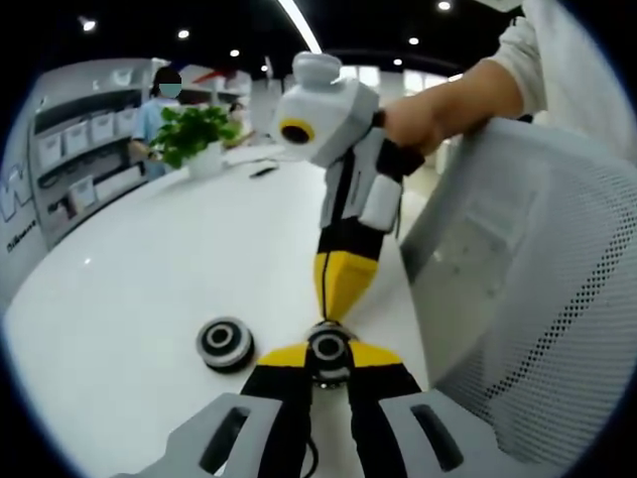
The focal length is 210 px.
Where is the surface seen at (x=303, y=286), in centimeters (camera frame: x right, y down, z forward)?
(-1.4, 4.5, 19.6)

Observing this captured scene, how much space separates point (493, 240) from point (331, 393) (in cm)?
17.1

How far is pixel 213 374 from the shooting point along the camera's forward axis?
4.55 inches

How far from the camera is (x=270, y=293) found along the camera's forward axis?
0.621 ft

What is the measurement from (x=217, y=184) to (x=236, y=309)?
1.752 feet

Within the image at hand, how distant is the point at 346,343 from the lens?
0.123 metres

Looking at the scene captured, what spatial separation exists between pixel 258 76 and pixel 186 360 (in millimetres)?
5698

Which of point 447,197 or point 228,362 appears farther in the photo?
point 447,197

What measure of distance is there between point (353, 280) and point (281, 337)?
2.81 inches

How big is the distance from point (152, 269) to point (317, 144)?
0.259 meters

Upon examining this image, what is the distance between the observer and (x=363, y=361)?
0.083 m

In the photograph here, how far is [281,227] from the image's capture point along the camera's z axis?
30.6cm

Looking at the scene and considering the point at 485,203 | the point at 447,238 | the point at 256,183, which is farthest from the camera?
the point at 256,183

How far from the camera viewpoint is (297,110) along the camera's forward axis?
129 millimetres

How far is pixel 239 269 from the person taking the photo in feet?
0.728

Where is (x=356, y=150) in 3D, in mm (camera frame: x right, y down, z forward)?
(27, -65, 146)

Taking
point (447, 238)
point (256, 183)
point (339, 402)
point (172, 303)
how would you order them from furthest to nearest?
point (256, 183) → point (447, 238) → point (172, 303) → point (339, 402)

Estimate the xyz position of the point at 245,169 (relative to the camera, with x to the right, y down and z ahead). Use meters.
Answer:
(-0.270, -0.255, 0.730)

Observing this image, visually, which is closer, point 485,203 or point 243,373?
point 243,373

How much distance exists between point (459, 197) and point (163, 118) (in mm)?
899

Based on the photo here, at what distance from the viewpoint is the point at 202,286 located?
0.197 meters

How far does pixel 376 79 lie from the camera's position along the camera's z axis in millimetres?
3870
